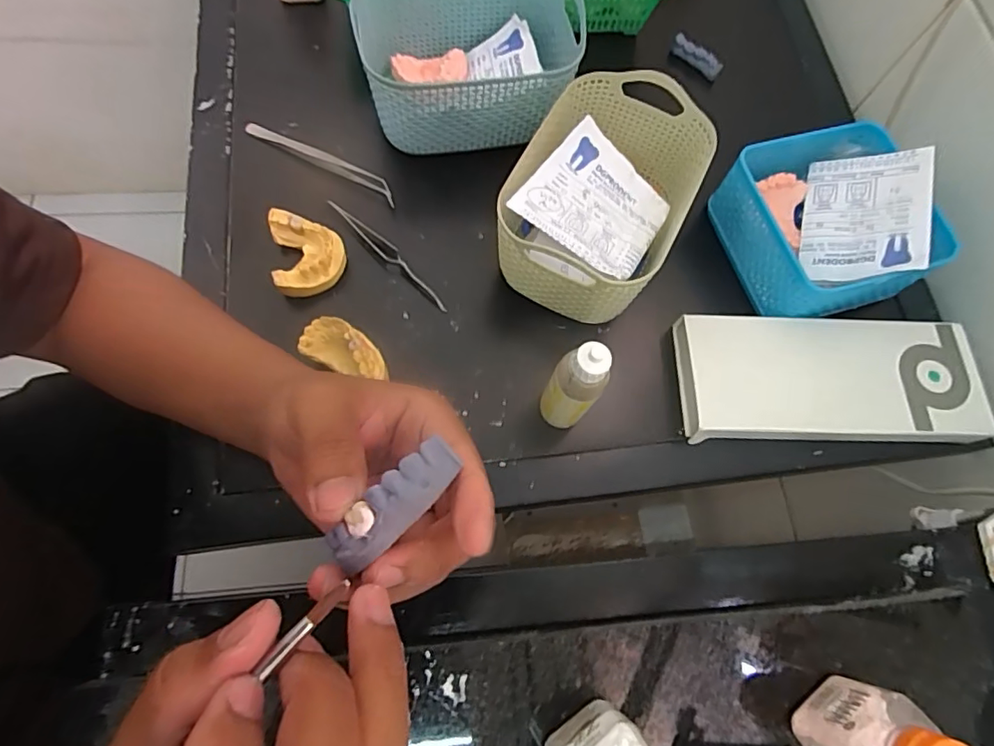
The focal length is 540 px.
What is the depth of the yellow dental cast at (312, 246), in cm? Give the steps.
Edge pixels: (291, 212), (291, 297)
True size across the view ~ 6.5 cm
Size in pixels = 297 - 212 = 85 px
Depth = focal length * true size / size in pixels = 540 * 6.5 / 85 = 41.3 cm
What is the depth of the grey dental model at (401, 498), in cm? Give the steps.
Edge pixels: (334, 561), (451, 448)
True size across the view ~ 5.2 cm
Size in pixels = sqrt((451 - 334)**2 + (561 - 448)**2) = 163 px
Depth = focal length * true size / size in pixels = 540 * 5.2 / 163 = 17.2 cm
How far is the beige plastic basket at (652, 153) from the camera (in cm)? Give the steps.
Edge pixels: (660, 72), (543, 307)
True size across the view ~ 19.7 cm
Size in pixels = sqrt((660 - 543)**2 + (307 - 72)**2) = 263 px
Depth = focal length * true size / size in pixels = 540 * 19.7 / 263 = 40.4 cm
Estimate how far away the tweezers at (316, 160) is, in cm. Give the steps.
Edge pixels: (248, 123), (392, 196)
True size across the view ~ 13.4 cm
Size in pixels = sqrt((392 - 248)**2 + (196 - 123)**2) = 161 px
Depth = focal length * true size / size in pixels = 540 * 13.4 / 161 = 44.9 cm
